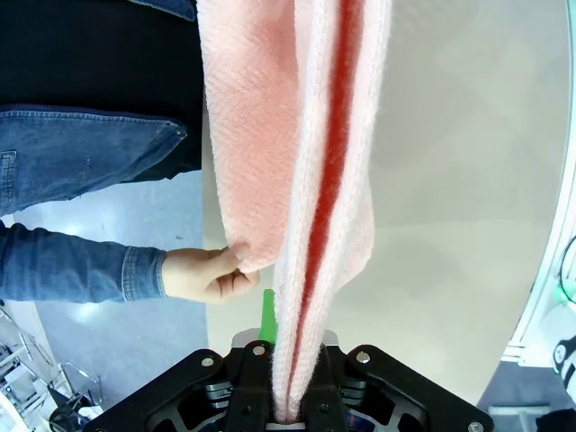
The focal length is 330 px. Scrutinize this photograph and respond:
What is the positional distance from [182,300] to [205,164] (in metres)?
1.53

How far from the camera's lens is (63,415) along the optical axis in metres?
2.09

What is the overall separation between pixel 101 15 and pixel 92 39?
0.03 m

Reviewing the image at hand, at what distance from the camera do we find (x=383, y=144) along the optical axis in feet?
1.48

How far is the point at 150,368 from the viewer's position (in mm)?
2144

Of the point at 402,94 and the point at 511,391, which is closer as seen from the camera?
the point at 402,94

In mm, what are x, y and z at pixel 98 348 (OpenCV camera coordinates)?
(-1620, 1097, 2329)

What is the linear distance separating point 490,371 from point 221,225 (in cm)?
58.4

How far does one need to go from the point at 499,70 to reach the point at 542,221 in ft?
0.79

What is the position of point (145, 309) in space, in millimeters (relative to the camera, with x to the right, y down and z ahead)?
(-927, 576, 1946)

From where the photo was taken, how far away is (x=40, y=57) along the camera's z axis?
0.24 meters

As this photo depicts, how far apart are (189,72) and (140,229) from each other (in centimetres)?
147.6

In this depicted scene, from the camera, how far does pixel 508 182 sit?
407 millimetres

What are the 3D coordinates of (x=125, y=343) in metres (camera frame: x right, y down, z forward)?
(-1.229, 0.930, 2.155)

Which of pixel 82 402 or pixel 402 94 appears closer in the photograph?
pixel 402 94

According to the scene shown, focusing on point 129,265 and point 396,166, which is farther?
point 396,166

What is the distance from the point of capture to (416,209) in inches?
18.25

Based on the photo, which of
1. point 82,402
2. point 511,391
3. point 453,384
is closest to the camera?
point 453,384

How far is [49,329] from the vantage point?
2.61 meters

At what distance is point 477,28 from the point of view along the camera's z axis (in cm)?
35.7

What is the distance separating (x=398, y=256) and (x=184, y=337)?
1780mm

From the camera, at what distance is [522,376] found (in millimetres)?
1429

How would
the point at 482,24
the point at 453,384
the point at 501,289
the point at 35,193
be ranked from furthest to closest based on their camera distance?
the point at 453,384
the point at 501,289
the point at 482,24
the point at 35,193
